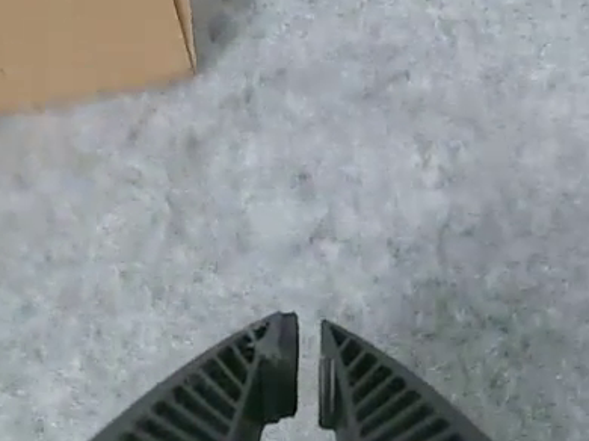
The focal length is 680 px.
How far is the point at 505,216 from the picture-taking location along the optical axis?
0.831ft

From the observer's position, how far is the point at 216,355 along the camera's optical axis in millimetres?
117

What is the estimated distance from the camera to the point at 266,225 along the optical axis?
254mm

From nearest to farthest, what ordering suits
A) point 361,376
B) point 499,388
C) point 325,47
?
point 361,376 < point 499,388 < point 325,47

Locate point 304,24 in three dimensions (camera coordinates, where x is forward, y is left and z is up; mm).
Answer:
(298, -4, 85)

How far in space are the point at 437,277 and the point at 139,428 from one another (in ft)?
0.529

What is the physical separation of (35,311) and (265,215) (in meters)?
0.085

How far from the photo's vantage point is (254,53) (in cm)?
29.1

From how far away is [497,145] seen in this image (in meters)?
0.268

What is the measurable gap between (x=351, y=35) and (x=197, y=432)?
0.226 m

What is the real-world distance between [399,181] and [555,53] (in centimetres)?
9.5

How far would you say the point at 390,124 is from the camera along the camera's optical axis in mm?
273

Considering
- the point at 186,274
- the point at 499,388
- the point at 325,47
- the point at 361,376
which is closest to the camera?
the point at 361,376

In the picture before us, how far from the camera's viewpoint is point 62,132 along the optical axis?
10.82 inches

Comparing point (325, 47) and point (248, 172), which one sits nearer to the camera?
point (248, 172)

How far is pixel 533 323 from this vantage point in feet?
0.770

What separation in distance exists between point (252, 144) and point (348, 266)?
0.208ft

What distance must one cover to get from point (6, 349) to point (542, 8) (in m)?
0.256

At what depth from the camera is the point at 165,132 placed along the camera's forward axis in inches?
10.78

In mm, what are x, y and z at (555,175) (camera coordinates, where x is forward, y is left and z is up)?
(261, -101, 17)

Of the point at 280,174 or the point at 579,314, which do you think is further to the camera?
the point at 280,174

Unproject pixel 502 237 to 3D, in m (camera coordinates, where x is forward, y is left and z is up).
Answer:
(0.249, -0.076, -0.006)

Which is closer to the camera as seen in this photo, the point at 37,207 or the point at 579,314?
the point at 579,314
